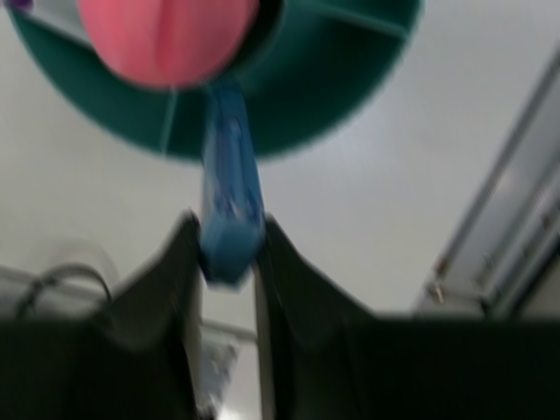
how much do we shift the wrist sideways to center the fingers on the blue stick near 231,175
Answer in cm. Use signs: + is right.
+0.1

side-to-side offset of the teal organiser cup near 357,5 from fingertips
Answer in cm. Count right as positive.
+4.7

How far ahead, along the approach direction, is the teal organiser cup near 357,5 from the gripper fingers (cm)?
7.8

